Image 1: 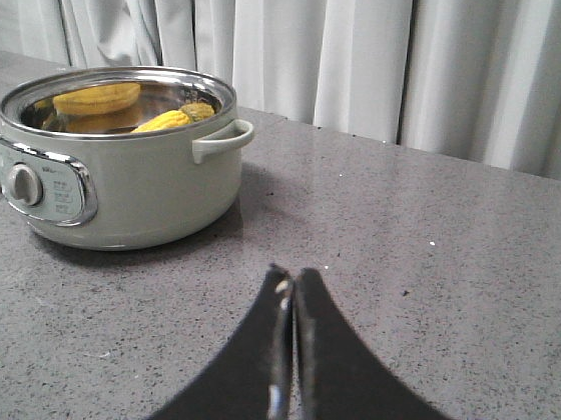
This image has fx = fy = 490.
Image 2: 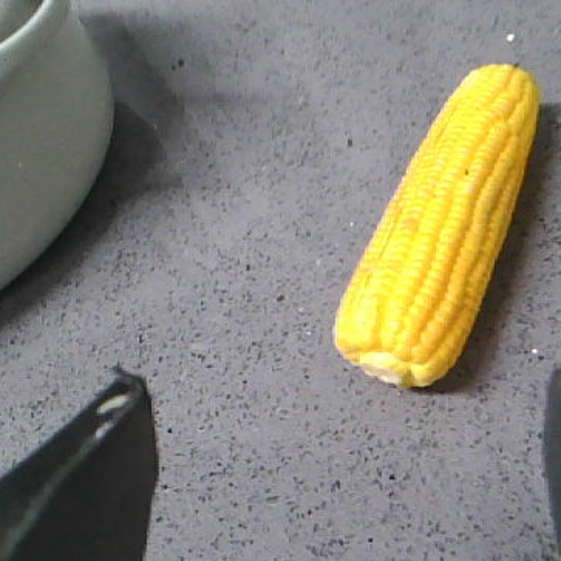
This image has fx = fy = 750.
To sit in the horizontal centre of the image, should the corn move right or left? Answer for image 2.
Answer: Left
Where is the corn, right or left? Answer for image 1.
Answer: Left
